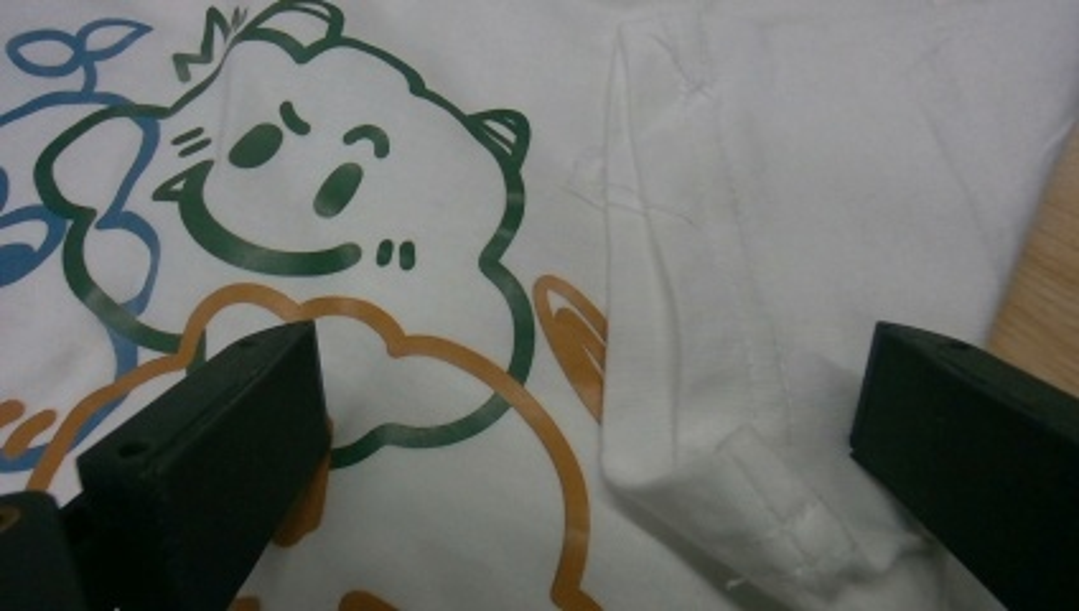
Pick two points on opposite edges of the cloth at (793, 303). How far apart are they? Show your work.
True size ≈ 7.7 cm
Endpoints: (610, 302), (994, 305)
Apparent size = √((994 − 610)² + (305 − 302)²) = 384 px
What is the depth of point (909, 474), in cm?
7.4
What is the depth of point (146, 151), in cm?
12.7
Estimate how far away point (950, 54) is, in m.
0.143
